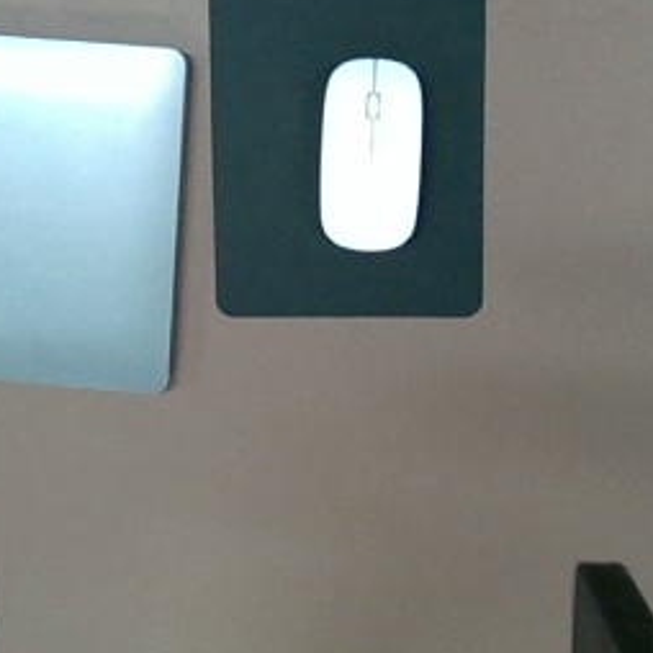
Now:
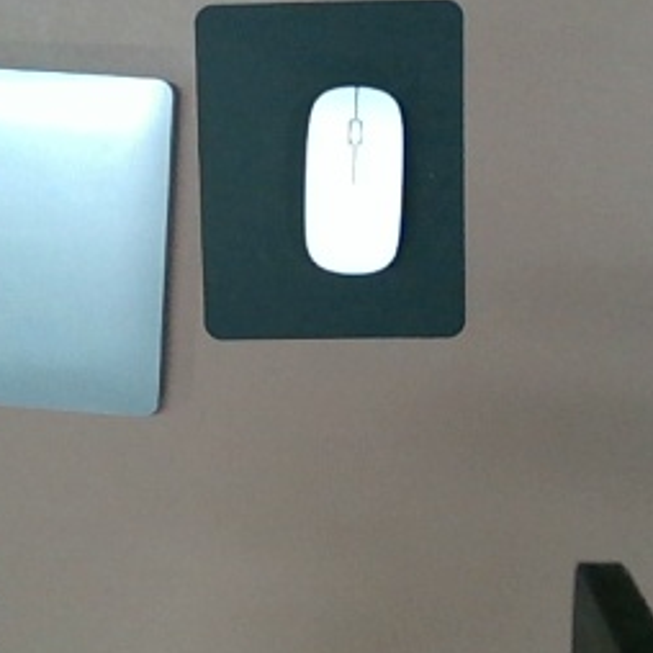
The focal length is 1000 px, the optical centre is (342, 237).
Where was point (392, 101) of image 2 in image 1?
[411, 74]
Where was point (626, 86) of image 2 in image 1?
[652, 61]
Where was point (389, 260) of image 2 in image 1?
[406, 237]
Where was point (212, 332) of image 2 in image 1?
[223, 309]
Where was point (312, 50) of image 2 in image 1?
[330, 20]
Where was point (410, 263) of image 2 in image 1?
[427, 240]
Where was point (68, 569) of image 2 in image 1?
[74, 548]
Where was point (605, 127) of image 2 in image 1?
[630, 103]
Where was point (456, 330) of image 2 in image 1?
[473, 309]
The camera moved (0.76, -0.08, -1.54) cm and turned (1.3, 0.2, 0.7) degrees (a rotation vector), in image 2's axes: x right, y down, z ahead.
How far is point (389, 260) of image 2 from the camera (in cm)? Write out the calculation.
In image 1: (406, 237)
Lens distortion: small
With the camera's turn undone = (406, 237) rotated by (-1.3, -0.2, -0.7) degrees = (403, 259)
Disparity in x = 403 − 389 = 14 px
Pixels from centre = 403 − 342 = 61 px
Depth = (focal length × move right − pixels from centre × move ahead) ÷ disparity = (1000 × 0.76 − 61 × (-1.54)) ÷ 14 = (760 − (-93.94)) ÷ 14 = 853.94 ÷ 14 = 61.0 cm
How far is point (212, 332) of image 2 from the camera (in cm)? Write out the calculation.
In image 1: (223, 309)
Lens distortion: small
With the camera's turn undone = (223, 309) rotated by (-1.3, -0.2, -0.7) degrees = (220, 333)
Disparity in x = 220 − 212 = 8 px, too small to triangulate
Depth by eye ≈ 63.2 cm
